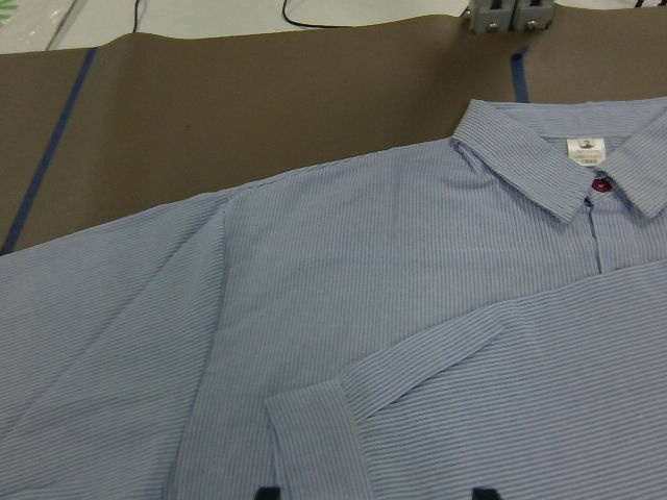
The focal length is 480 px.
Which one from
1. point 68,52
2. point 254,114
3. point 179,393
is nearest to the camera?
point 179,393

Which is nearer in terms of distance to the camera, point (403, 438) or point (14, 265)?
point (403, 438)

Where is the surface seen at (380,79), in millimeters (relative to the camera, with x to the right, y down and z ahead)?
(40, -145, 415)

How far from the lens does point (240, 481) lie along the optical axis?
0.868 feet

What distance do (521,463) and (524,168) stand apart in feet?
0.663

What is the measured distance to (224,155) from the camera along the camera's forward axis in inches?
15.40

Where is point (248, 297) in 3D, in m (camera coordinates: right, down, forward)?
(-0.058, 0.033, 0.325)

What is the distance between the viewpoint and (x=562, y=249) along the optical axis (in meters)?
0.317

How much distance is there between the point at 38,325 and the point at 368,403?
0.232m

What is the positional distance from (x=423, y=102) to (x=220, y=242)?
0.200 metres

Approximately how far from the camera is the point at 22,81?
46.7cm

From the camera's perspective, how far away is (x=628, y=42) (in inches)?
15.95

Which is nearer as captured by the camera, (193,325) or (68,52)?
(193,325)

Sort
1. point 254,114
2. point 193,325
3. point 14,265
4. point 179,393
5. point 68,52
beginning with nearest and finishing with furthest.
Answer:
point 179,393 < point 193,325 < point 14,265 < point 254,114 < point 68,52

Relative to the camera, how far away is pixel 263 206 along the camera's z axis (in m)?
0.360

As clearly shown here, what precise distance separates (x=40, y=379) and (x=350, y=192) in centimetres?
24.4

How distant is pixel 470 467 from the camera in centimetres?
25.7

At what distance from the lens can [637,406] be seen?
263mm

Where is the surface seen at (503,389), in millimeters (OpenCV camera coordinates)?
(96, 80, 275)

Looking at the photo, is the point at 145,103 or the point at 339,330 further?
the point at 145,103

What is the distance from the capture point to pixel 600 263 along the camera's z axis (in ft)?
1.008

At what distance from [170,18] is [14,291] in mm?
477

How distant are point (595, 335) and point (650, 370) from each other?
33 mm
